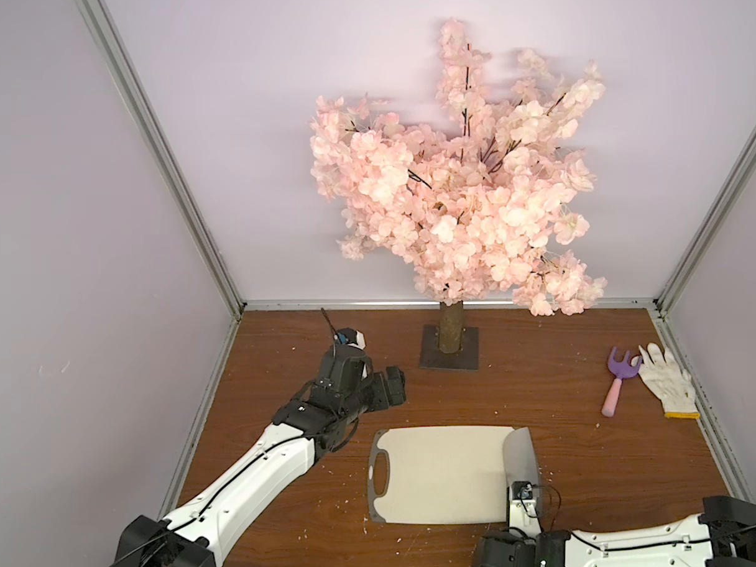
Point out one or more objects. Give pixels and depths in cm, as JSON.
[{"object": "dark metal tree base plate", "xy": [431, 355], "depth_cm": 112.5}, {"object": "white work glove yellow cuff", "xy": [675, 388], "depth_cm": 105.4}, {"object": "pink cherry blossom tree", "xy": [481, 199], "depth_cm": 65.9}, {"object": "purple pink garden fork", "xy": [624, 368], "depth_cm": 107.5}]
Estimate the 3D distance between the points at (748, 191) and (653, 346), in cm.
39.1
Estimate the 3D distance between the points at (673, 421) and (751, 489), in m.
0.199
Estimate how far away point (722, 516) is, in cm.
45.7
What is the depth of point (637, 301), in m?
1.268
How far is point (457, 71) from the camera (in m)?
0.730
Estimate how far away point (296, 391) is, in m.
0.642
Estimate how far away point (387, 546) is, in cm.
84.1
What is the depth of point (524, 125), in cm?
67.4
